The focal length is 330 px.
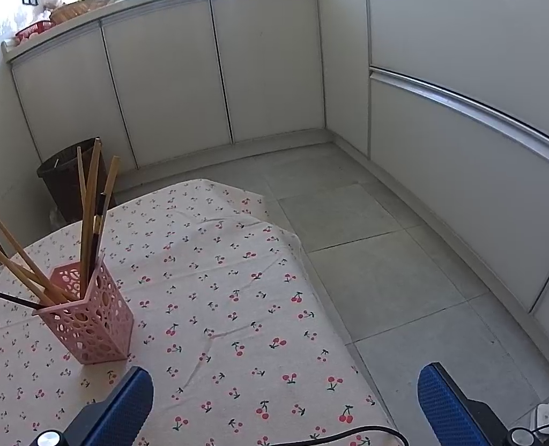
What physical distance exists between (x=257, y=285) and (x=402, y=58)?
71.5 centimetres

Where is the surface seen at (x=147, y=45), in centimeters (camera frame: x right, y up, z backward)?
(-47.0, 68.4, -104.8)

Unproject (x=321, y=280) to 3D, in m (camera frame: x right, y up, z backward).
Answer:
(0.114, -0.136, -0.779)

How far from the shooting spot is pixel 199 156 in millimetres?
1362

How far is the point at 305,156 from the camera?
1.394 metres

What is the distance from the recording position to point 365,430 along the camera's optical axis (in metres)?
0.238

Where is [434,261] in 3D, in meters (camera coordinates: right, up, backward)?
(0.414, -0.088, -0.784)

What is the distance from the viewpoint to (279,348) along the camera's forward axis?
0.326 m

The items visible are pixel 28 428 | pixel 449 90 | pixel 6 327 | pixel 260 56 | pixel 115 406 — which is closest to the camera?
pixel 115 406

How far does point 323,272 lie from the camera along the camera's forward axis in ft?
2.631

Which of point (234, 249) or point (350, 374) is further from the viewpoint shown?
point (234, 249)

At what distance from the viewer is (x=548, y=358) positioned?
47.3 cm

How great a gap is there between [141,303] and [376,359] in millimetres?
444

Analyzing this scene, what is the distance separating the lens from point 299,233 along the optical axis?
94.2cm

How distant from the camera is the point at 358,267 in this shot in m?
0.799

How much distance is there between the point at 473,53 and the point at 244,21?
0.879 meters

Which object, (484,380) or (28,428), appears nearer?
(28,428)

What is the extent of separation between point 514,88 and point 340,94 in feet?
2.638

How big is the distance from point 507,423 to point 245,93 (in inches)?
52.56

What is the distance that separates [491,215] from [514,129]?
0.198 meters

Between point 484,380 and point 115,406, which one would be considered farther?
point 484,380

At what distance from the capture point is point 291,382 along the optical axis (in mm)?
291

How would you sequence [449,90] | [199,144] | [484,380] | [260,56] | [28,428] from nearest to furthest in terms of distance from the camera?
[28,428] < [484,380] < [449,90] < [260,56] < [199,144]
